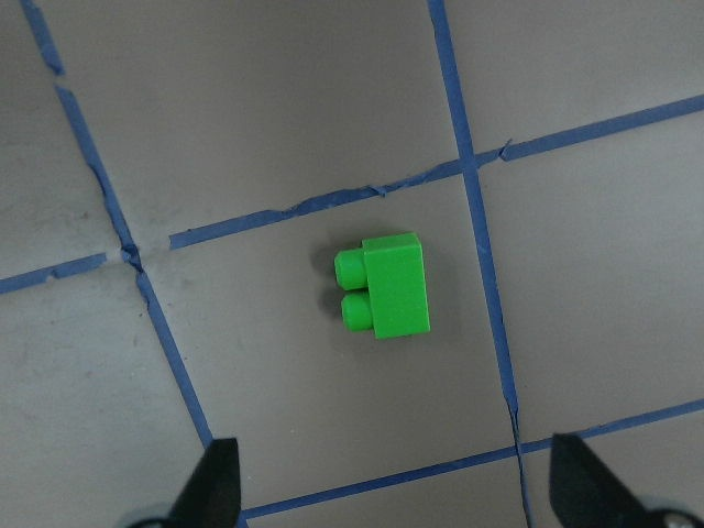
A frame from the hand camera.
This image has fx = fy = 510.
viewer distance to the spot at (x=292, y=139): 0.33 meters
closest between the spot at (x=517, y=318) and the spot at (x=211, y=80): The spot at (x=211, y=80)
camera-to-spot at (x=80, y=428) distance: 0.40 meters
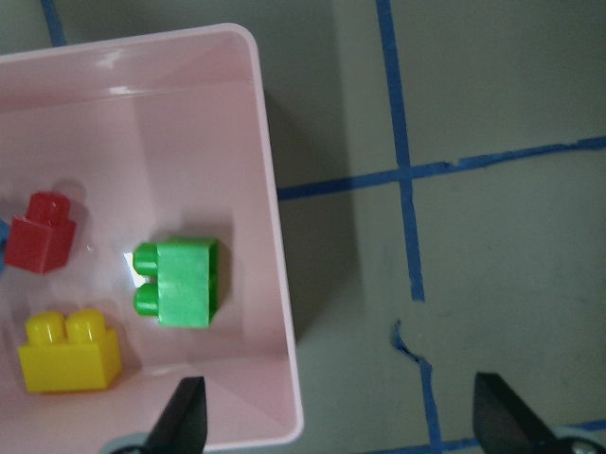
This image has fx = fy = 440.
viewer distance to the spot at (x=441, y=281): 0.35 meters
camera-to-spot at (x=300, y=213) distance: 0.35 meters
